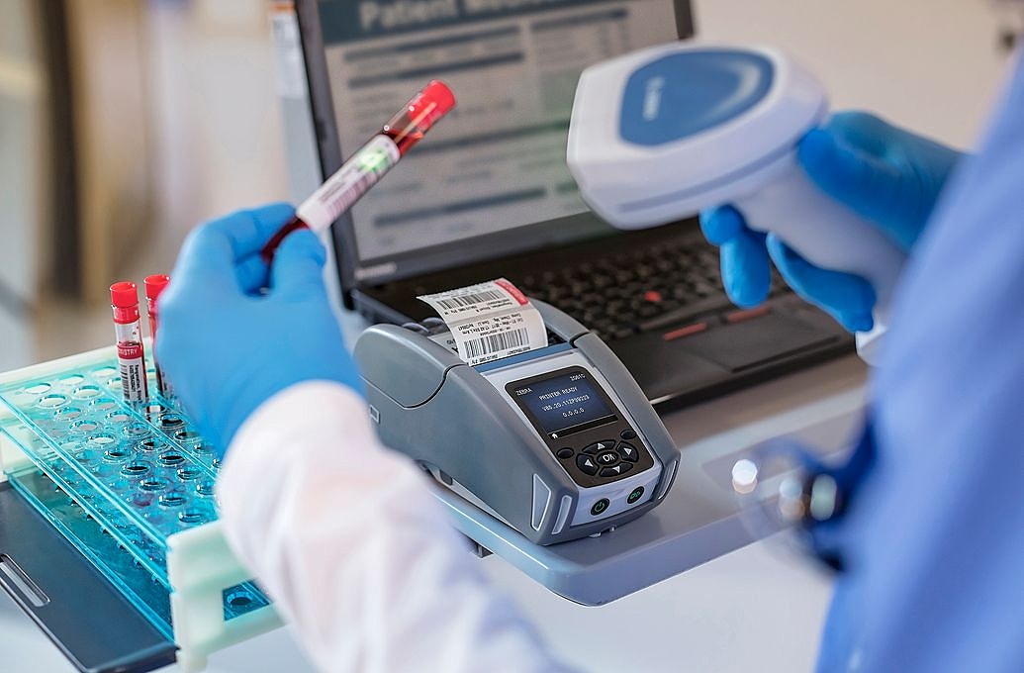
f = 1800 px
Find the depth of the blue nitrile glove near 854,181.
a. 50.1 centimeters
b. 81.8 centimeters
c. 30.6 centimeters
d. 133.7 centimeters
b
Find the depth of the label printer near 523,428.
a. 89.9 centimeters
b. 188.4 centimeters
a
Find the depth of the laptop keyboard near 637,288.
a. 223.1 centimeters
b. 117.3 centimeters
b
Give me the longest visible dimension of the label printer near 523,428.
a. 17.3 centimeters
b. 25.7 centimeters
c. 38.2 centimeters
a
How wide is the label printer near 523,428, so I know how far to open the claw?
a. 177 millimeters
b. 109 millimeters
b
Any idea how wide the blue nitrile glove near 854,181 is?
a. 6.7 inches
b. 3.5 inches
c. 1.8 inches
b
